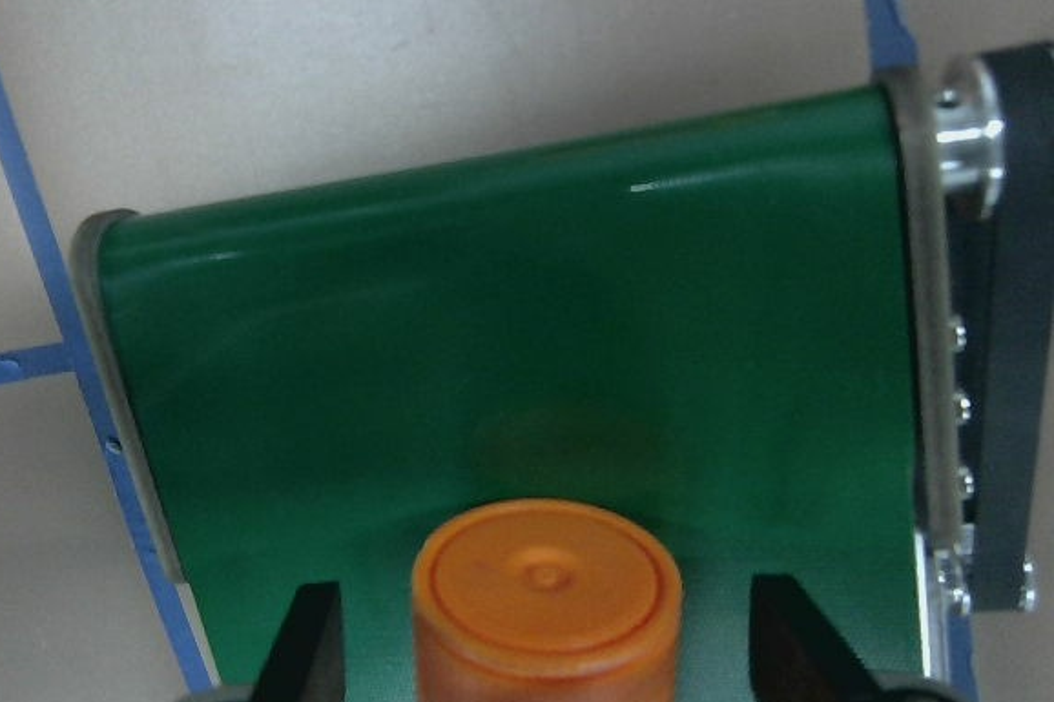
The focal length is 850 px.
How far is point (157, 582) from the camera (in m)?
0.285
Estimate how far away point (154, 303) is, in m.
0.169
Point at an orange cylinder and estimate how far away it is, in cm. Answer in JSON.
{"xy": [546, 598], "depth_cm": 14.2}
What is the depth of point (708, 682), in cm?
16.9
